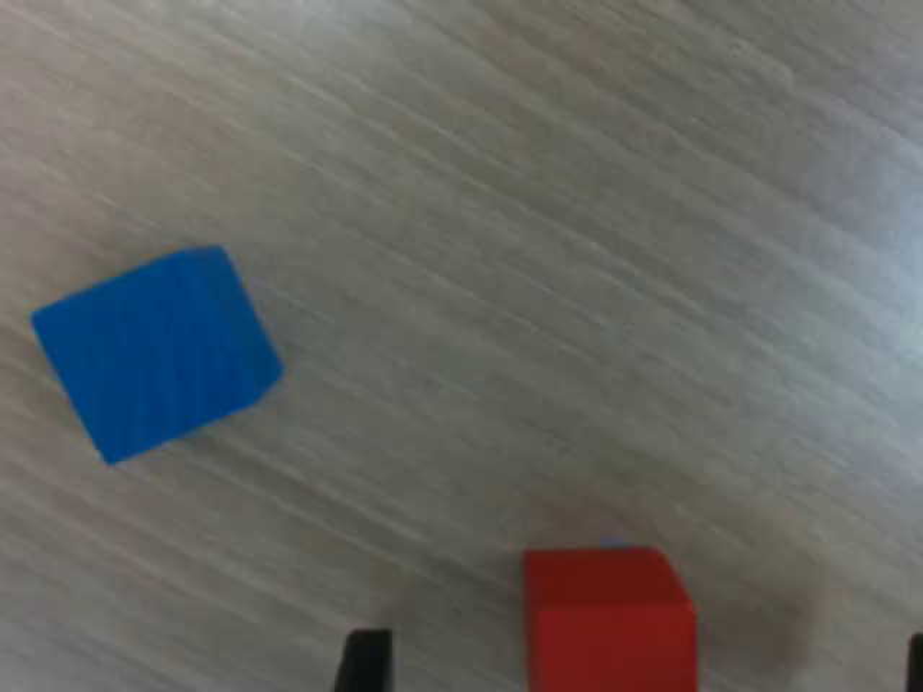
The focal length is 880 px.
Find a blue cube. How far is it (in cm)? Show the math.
Location: (159, 352)
Edge pixels: (67, 391), (253, 309)
Size in pixels = sqrt((253 - 67)^2 + (391 - 309)^2) = 203 px
True size ≈ 3.2 cm
Depth = focal length * true size / size in pixels = 880 * 3.2 / 203 = 13.9 cm
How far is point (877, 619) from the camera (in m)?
0.168
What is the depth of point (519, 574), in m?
0.165
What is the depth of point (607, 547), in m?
0.164
